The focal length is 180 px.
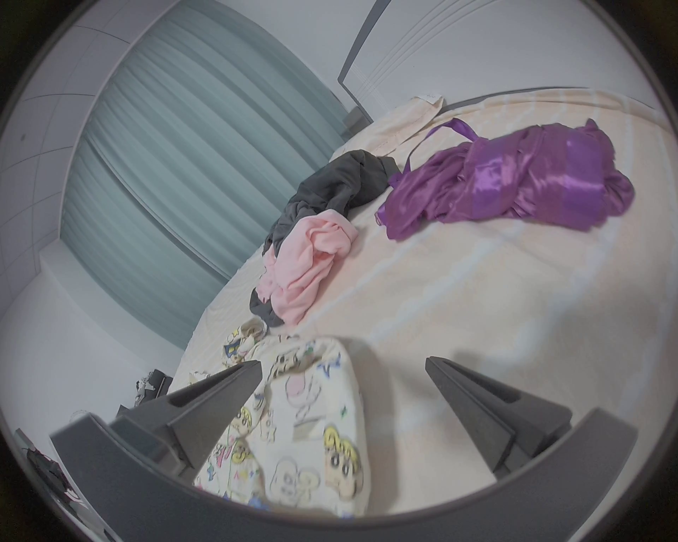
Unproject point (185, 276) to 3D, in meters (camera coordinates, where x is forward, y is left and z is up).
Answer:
(1.486, 1.513, -0.053)

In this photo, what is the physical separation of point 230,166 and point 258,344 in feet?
4.82

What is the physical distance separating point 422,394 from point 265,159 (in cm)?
155.6

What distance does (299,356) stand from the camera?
0.523 ft

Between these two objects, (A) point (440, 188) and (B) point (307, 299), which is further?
(B) point (307, 299)

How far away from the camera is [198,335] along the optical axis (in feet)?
2.93

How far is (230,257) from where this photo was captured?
151.1cm

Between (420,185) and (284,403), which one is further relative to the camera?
(420,185)

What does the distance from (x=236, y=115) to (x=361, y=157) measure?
1403 millimetres

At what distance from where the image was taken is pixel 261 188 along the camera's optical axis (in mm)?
1295

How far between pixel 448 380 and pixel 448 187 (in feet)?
0.60

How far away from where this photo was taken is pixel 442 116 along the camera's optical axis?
44.5cm

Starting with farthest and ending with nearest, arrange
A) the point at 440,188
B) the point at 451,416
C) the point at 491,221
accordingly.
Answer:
the point at 440,188 > the point at 491,221 > the point at 451,416

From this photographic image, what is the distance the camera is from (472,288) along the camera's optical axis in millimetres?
123

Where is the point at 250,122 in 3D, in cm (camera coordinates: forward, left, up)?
(103.4, 64.1, 109.6)

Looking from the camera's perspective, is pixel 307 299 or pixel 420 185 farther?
pixel 307 299

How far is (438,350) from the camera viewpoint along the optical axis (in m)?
0.12

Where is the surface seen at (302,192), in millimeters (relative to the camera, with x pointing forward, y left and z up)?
(413, 85, 188)

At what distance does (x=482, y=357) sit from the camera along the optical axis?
91 mm

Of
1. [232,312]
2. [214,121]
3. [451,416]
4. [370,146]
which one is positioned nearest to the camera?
[451,416]

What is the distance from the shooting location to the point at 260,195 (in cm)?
131.7

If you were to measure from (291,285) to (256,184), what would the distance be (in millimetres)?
1356

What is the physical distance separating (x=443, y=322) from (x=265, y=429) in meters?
0.22
